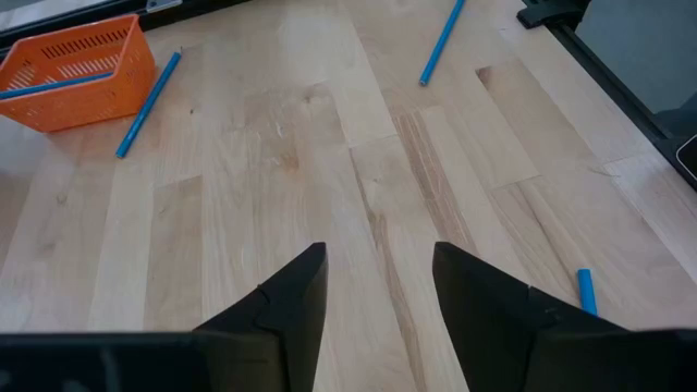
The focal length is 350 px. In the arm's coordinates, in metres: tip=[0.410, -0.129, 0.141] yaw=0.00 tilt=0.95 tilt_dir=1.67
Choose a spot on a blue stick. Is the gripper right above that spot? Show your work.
Blue stick: at (122, 151)
Going straight down, the gripper lands at: (398, 353)
Offset right in the picture ≈ -0.269 m
Offset up in the picture ≈ 0.198 m
Picture right, in the arm's axes = (cos(yaw), sin(yaw)) = (cos(0.00), sin(0.00)) = (1.000, 0.000)
Picture up, in the arm's axes = (-sin(yaw), cos(yaw)) = (0.000, 1.000)
Move = offset right × picture right + offset up × picture up = -0.269 × (1.000, 0.000) + 0.198 × (0.000, 1.000) = (-0.269, 0.198) m
Target = tip + move = (0.410, -0.129) + (-0.269, 0.198) = (0.141, 0.069) m
Length of the move = √((-0.269)² + 0.198²) = 0.334 m
Lined up (within 0.02 m)? 0.334 ≥ 0.02, so no
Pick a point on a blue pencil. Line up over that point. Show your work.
Blue pencil: at (584, 272)
Going straight down, the gripper lands at: (398, 353)
Offset right in the picture ≈ 0.127 m
Offset up in the picture ≈ 0.045 m
Picture right, in the arm's axes = (cos(yaw), sin(yaw)) = (cos(0.00), sin(0.00)) = (1.000, 0.000)
Picture up, in the arm's axes = (-sin(yaw), cos(yaw)) = (0.000, 1.000)
Move = offset right × picture right + offset up × picture up = 0.127 × (1.000, 0.000) + 0.045 × (0.000, 1.000) = (0.127, 0.045) m
Target = tip + move = (0.410, -0.129) + (0.127, 0.045) = (0.537, -0.084) m
Length of the move = √(0.127² + 0.045²) = 0.135 m
Already lined up (within 0.02 m)? 0.135 ≥ 0.02, so no
